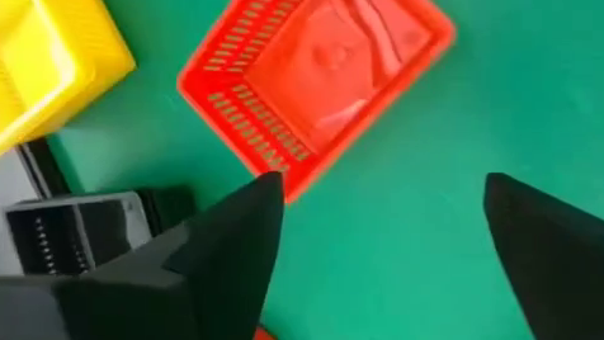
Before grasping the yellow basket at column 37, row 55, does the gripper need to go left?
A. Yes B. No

A. Yes

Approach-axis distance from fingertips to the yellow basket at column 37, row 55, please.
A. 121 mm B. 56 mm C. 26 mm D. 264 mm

D. 264 mm

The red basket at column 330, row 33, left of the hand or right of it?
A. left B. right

A. left

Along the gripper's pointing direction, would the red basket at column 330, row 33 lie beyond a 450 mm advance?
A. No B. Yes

A. No

